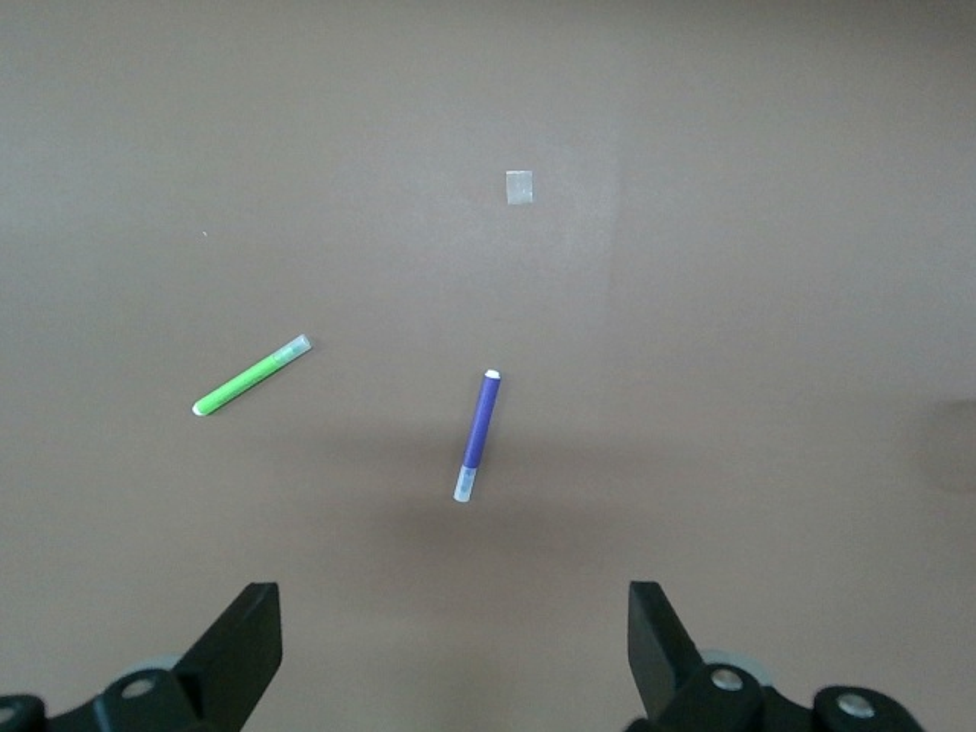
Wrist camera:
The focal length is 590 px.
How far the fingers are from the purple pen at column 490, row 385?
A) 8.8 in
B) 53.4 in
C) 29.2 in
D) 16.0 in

D

